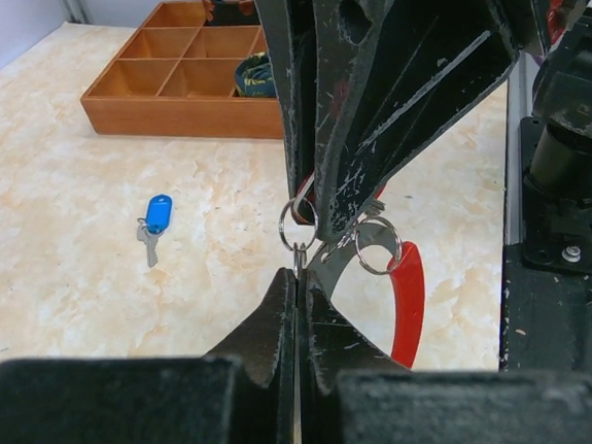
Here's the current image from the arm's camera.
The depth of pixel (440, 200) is 416 mm.
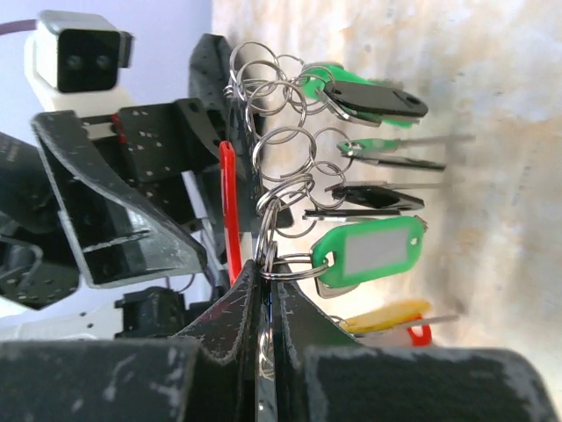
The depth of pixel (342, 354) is 33 mm.
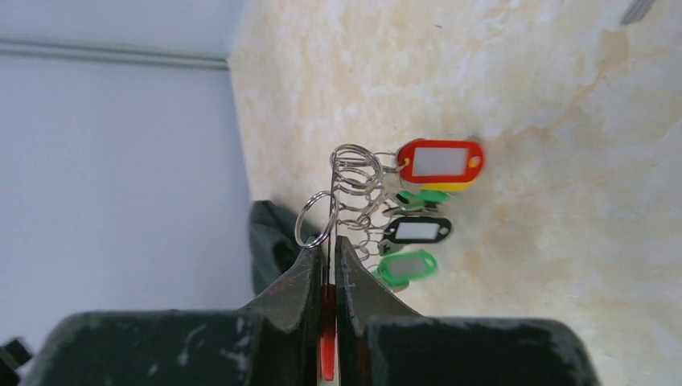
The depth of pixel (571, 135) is 196 mm.
